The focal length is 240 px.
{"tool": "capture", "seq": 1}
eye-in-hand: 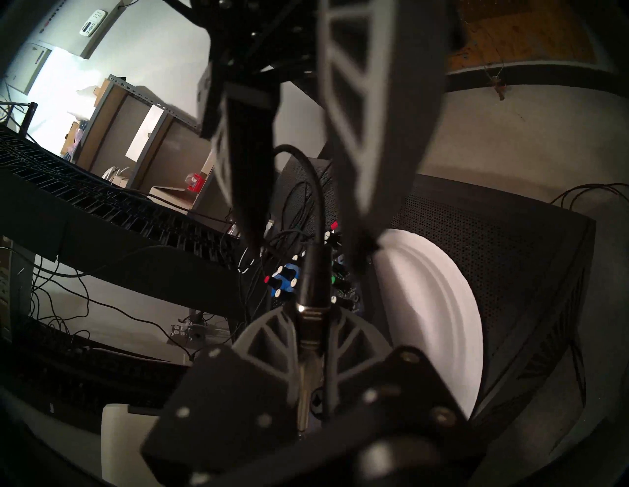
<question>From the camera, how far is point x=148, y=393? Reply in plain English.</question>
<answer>Close to 751 mm.</answer>
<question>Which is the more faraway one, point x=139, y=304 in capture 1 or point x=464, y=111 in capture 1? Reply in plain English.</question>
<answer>Point x=139, y=304 in capture 1, by depth.</answer>
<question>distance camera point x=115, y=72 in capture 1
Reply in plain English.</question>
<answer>1169 mm or so.</answer>
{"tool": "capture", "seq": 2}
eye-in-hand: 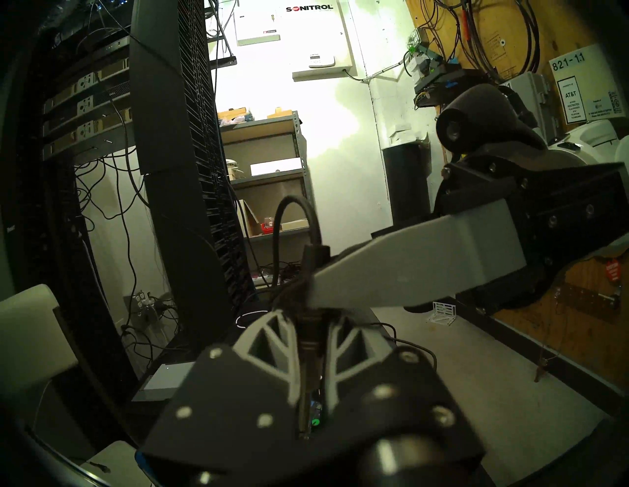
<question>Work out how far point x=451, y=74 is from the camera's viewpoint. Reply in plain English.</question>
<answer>About 884 mm from the camera.</answer>
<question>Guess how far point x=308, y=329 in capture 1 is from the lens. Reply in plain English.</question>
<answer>About 99 mm.</answer>
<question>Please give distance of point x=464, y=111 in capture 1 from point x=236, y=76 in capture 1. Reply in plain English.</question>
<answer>That's roughly 1366 mm.</answer>
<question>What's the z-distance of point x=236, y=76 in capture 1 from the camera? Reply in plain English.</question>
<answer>108 mm from the camera.</answer>
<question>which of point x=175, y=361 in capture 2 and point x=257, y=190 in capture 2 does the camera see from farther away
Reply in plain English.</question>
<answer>Point x=257, y=190 in capture 2 is more distant.</answer>
